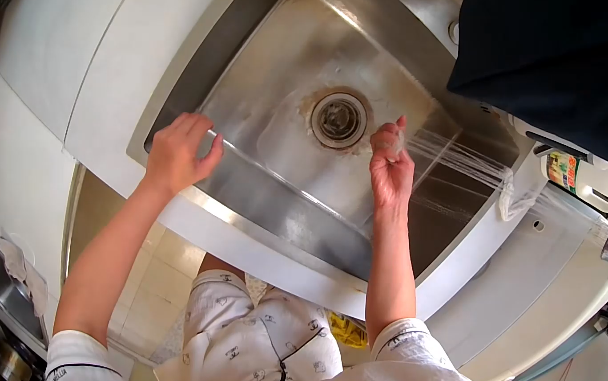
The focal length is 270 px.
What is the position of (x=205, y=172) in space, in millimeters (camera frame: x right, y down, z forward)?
(-126, -22, 333)

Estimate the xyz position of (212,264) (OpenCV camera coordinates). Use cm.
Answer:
(-23.4, 19.2, 65.5)

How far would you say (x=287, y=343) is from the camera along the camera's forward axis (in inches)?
18.58

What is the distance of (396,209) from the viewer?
0.382 m

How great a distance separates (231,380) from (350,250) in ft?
1.096

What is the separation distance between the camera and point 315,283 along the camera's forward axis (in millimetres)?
443

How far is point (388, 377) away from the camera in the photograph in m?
0.223

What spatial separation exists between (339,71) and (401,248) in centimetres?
32.9

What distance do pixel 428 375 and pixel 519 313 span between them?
425 millimetres

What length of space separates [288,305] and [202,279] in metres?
0.209

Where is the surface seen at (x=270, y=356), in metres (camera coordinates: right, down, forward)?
(-0.062, 0.291, 0.411)

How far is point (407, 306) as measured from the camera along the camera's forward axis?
0.357 m

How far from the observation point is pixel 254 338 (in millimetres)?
438

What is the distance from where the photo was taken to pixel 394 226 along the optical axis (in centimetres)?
38.1

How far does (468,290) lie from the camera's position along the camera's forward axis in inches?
20.49

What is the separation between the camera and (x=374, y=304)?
36.9 centimetres
